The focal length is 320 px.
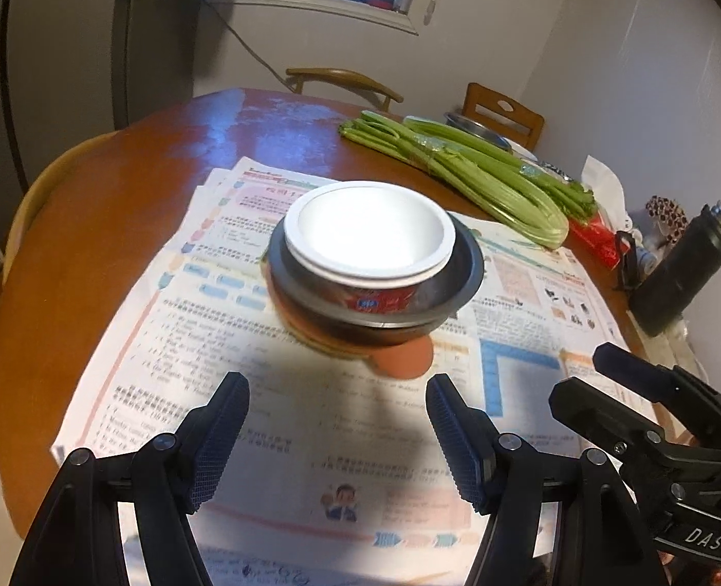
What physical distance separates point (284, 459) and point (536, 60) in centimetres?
178.8

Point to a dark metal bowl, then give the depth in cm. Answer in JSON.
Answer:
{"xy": [455, 288], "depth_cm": 19.3}

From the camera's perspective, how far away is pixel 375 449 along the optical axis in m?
0.18

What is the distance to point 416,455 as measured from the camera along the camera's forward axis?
184 millimetres

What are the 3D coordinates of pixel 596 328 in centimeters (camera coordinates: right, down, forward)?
(32.4, 4.8, 34.4)

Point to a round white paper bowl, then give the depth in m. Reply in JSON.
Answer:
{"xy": [370, 231], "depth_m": 0.233}

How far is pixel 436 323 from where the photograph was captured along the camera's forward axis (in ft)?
0.60

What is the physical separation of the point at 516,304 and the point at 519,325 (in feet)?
0.10

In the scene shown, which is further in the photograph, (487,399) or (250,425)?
(487,399)

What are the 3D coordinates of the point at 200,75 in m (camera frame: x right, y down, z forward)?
(-0.670, -0.943, 1.000)

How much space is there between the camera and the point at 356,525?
0.478 feet

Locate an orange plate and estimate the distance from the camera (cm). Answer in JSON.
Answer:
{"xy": [401, 358], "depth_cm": 19.6}

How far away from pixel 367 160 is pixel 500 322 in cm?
30.5

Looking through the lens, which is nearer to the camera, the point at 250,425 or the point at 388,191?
the point at 250,425

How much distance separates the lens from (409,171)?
1.529ft

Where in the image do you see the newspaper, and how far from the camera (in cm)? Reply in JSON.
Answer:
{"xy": [295, 457], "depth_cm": 16.4}

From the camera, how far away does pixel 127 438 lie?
133 millimetres

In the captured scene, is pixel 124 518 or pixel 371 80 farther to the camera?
pixel 371 80

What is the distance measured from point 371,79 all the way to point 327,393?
1380 mm

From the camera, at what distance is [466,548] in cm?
14.6

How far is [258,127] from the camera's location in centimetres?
44.4
